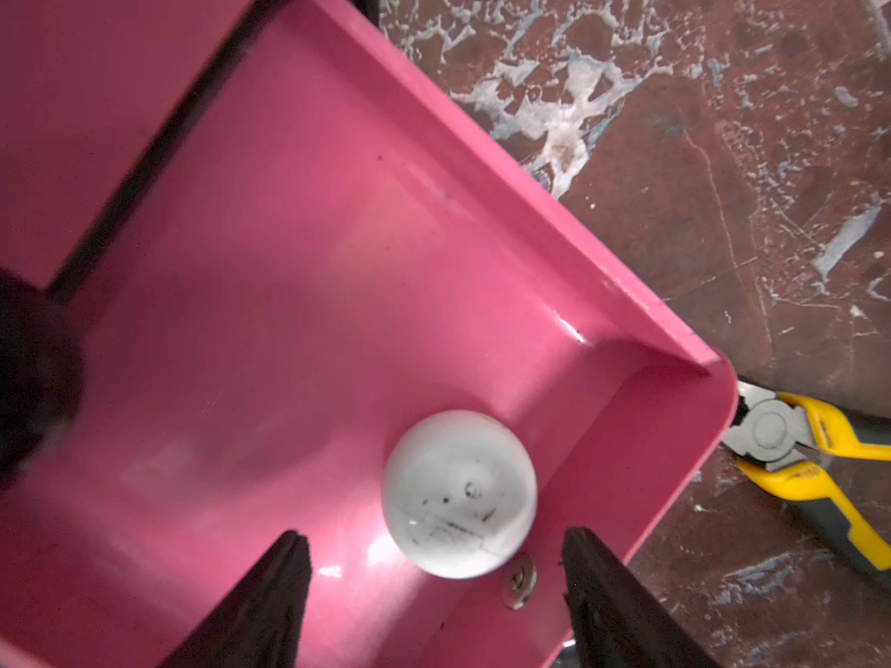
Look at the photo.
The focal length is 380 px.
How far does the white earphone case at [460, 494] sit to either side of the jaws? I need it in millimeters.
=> right by 7 mm
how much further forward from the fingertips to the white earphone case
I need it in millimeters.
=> ~17 mm
